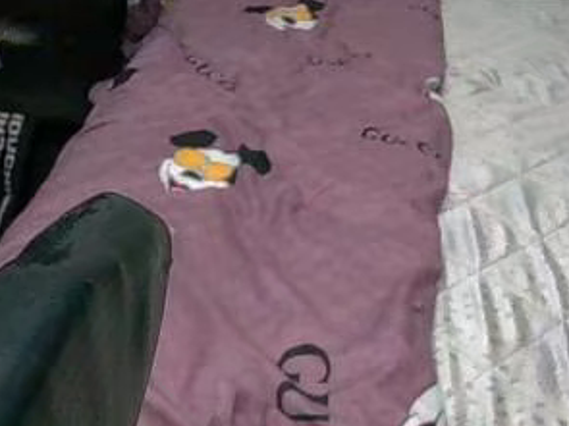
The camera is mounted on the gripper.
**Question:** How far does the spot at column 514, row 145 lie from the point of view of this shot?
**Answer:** 91 cm

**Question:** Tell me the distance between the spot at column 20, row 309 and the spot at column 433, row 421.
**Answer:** 50 cm

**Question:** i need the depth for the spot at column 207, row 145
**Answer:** 88 cm

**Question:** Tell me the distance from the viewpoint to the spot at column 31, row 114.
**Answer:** 116 cm

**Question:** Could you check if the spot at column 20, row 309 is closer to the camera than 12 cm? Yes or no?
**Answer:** yes

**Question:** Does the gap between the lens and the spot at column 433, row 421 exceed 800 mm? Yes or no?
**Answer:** no

